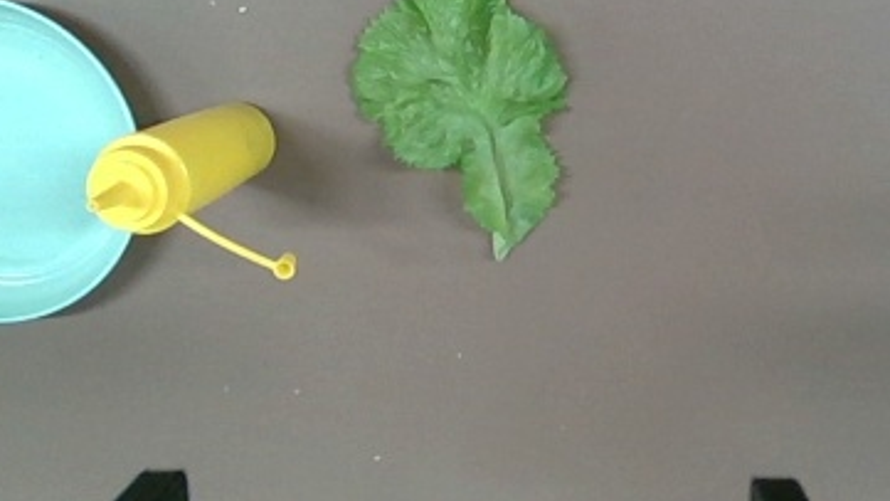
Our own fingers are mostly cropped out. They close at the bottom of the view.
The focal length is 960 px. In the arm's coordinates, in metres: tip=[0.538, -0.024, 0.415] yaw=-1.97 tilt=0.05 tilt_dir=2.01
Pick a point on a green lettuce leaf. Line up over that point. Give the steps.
Green lettuce leaf: pixel (454, 75)
Where the gripper would land: (538, 147)
Gap right in the picture ~ -0.048 m
Gap up in the picture ~ 0.044 m
Picture right, in the arm's axes = (cos(yaw), sin(yaw)) = (cos(-1.97), sin(-1.97)) = (-0.389, -0.921)
Picture up, in the arm's axes = (-sin(yaw), cos(yaw)) = (0.921, -0.389)
Move = gap right * picture right + gap up * picture up = -0.048 * (-0.389, -0.921) + 0.044 * (0.921, -0.389) = (0.059, 0.027) m
Goal = tip + move = (0.538, -0.024) + (0.059, 0.027) = (0.597, 0.003) m
Distance to move = sqrt(0.059**2 + 0.027**2) = 0.065 m
Lined up before moving (within 0.02 m)? 0.065 >= 0.02, so no
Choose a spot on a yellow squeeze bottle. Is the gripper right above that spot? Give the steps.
Yellow squeeze bottle: pixel (176, 166)
Where the gripper would land: (538, 147)
Gap right in the picture ~ -0.163 m
Gap up in the picture ~ 0.011 m
Picture right, in the arm's axes = (cos(yaw), sin(yaw)) = (cos(-1.97), sin(-1.97)) = (-0.389, -0.921)
Picture up, in the arm's axes = (-sin(yaw), cos(yaw)) = (0.921, -0.389)
Move = gap right * picture right + gap up * picture up = -0.163 * (-0.389, -0.921) + 0.011 * (0.921, -0.389) = (0.074, 0.146) m
Goal = tip + move = (0.538, -0.024) + (0.074, 0.146) = (0.612, 0.122) m
Distance to move = sqrt(0.074**2 + 0.146**2) = 0.164 m
Lined up (within 0.02 m)? 0.164 >= 0.02, so no
